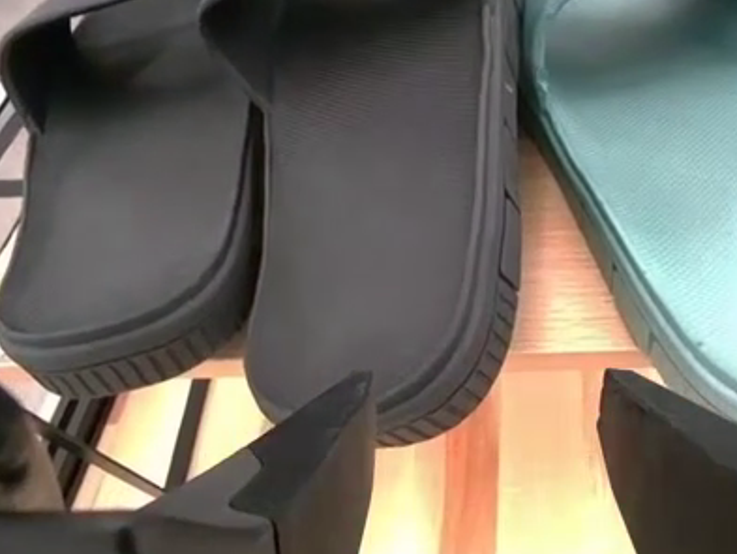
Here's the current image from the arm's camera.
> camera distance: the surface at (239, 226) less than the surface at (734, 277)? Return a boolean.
false
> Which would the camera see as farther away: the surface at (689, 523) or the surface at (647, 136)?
surface at (647, 136)
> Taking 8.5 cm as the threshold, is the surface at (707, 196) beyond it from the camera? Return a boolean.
true
